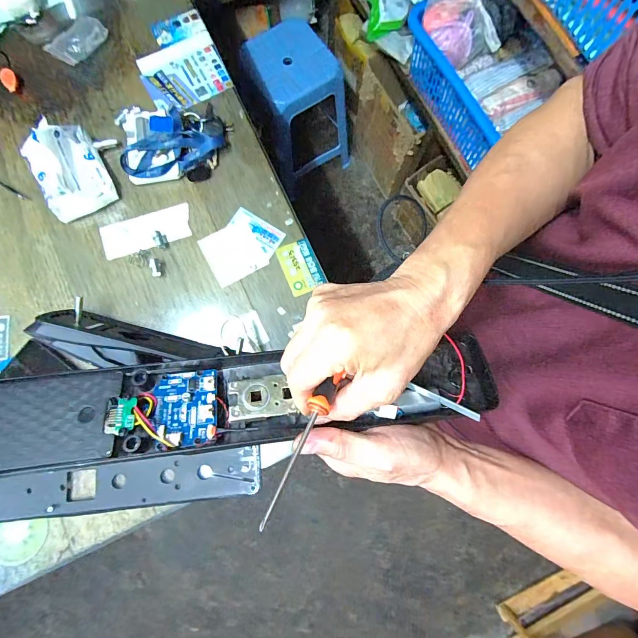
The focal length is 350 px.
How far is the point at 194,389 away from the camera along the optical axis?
282 millimetres

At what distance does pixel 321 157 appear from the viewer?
51.83 inches

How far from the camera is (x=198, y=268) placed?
555 mm

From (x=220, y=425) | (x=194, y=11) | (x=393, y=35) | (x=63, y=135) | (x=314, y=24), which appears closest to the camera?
(x=220, y=425)

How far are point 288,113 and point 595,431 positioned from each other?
1.14 metres

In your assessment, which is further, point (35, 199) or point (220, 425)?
point (35, 199)

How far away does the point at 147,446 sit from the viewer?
0.26 m

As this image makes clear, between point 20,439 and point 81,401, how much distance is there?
4.3cm

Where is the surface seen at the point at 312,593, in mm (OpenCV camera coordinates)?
(-23, 982, 1239)

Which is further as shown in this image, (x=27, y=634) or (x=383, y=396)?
(x=27, y=634)

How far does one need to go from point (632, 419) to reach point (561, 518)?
12.9cm

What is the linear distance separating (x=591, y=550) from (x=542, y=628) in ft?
4.54

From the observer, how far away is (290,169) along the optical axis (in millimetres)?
1314

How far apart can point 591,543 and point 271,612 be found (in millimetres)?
1363

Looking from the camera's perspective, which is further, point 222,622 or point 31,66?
point 222,622

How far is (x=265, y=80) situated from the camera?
1031 millimetres

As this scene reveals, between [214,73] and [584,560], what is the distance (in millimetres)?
811

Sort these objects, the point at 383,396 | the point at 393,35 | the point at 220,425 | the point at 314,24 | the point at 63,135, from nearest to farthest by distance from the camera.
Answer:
the point at 383,396, the point at 220,425, the point at 63,135, the point at 393,35, the point at 314,24

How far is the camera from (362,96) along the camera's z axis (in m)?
1.18

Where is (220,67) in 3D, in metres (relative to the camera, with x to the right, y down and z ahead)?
(-0.176, -0.450, 0.619)

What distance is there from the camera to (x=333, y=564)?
4.088 feet

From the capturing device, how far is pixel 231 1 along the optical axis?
106.8 cm

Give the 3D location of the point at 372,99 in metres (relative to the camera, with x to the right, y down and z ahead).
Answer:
(0.177, -0.722, 1.140)
